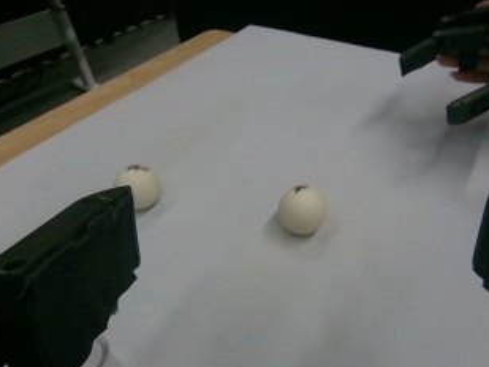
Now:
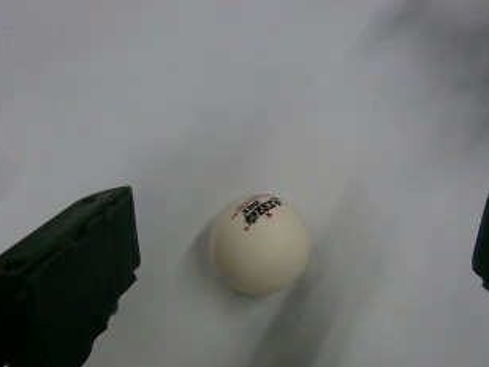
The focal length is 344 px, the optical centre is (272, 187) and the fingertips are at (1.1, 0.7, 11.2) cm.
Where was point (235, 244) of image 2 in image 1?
[290, 200]
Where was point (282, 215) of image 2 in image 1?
[311, 191]
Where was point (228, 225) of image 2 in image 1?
[287, 194]
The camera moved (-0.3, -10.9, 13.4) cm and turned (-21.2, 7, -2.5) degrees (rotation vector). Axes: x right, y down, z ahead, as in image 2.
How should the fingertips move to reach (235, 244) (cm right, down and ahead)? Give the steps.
Same point in image 1: (290, 200)
Lens distortion: small
Corrected for the turn = (290, 200) rotated by (21.2, -7, 2.5) degrees = (250, 68)
Disparity in y = 68 - 244 = -176 px
Pixels from centre = 68 - 187 = -119 px
Depth = (focal length · move down - pixels from centre · move ahead) / disparity = (344 · (-10.9) - (-119) · 13.4) / (-176) = (-3749.6 - (-1594.6)) / (-176) = -2155 / (-176) = 12.2 cm
Right of the camera = (x - centre x) · depth / focal length = (235 - 272) · 12.2 / 344 = -1.3 cm
Down from the camera = (y - centre y) · depth / focal length = (244 - 187) · 12.2 / 344 = 2.0 cm
From the fingertips = (right, down, depth) - fingertips = (-1.3, 2.0, 12.2) - (1.1, 0.7, 11.2) = (-2.4, 1.3, 1.0) cm
Is that point where the fingertips would close? maybe
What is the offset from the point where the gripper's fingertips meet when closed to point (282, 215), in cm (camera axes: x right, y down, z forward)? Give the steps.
Same point in image 1: (311, 191)
Lens distortion: small
Corrected for the turn = (311, 191) rotated by (21.2, -7, 2.5) degrees = (272, 59)
Disparity in y = 59 - 215 = -156 px
Pixels from centre = 59 - 187 = -128 px
Depth = (focal length · move down - pixels from centre · move ahead) / disparity = (344 · (-10.9) - (-128) · 13.4) / (-156) = (-3749.6 - (-1715.2)) / (-156) = -2034.4 / (-156) = 13.0 cm
Right of the camera = (x - centre x) · depth / focal length = (282 - 272) · 13.0 / 344 = 0.4 cm
Down from the camera = (y - centre y) · depth / focal length = (215 - 187) · 13.0 / 344 = 1.1 cm
From the fingertips = (right, down, depth) - fingertips = (0.4, 1.1, 13.0) - (1.1, 0.7, 11.2) = (-0.7, 0.4, 1.8) cm
Is that point where the fingertips would close? no
